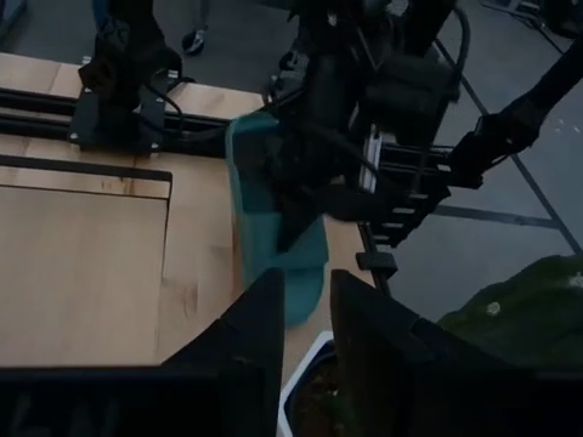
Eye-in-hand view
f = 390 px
Of the spot at pixel [124, 101] and the slide located at [267, 208], the one with the larger depth is the spot at pixel [124, 101].
The spot at pixel [394, 409] lies at roughly 7 cm from the camera.
Depth-wise, of the spot at pixel [487, 338] and the spot at pixel [46, 353], the nearer is the spot at pixel [487, 338].
Relative to the camera, the spot at pixel [112, 22] sits at a depth of 45 cm.
The spot at pixel [571, 153] sits 281 cm from the camera.
The slide located at [267, 208] and the spot at pixel [124, 101] are 30 cm apart.
The estimated depth of the spot at pixel [569, 183] from the camera is 254 cm.
Measured point to point, the spot at pixel [394, 409] and the spot at pixel [571, 153] are 338 cm apart.
